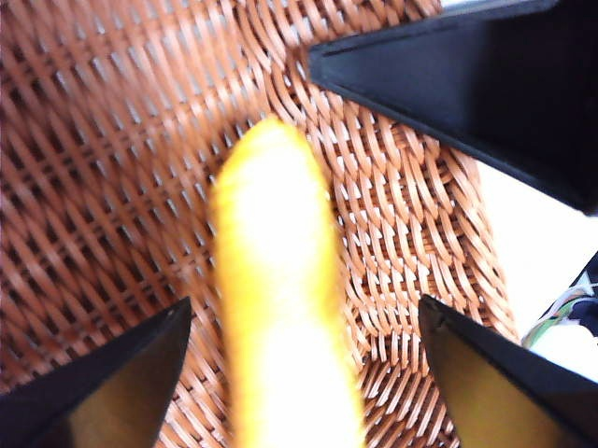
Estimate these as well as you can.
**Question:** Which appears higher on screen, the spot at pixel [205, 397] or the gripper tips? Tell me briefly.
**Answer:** The gripper tips are higher in the 2D image.

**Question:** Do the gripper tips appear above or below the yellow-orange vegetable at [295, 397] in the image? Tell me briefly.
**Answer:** In the image, the gripper tips are above the yellow-orange vegetable at [295, 397].

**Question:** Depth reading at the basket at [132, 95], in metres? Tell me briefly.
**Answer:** Roughly 0.12 m from the viewpoint.

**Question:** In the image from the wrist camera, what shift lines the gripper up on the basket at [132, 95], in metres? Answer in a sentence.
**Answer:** Jog 0.05 m to the left and 0.06 m up.

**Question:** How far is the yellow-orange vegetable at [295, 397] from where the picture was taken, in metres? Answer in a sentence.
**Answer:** The yellow-orange vegetable at [295, 397] sits about 0.12 m away.

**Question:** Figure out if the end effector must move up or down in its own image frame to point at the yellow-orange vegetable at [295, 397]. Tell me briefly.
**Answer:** Down from the camera's view.

